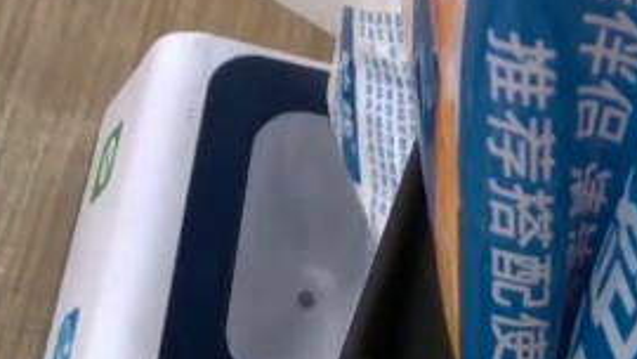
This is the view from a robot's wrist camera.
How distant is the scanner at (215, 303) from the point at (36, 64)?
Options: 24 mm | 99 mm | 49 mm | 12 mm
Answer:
99 mm
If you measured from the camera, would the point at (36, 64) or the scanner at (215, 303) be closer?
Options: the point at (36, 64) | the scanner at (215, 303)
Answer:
the scanner at (215, 303)
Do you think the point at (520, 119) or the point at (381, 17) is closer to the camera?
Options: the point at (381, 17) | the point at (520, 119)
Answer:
the point at (520, 119)
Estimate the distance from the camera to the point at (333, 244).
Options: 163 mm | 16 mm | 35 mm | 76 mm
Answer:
163 mm
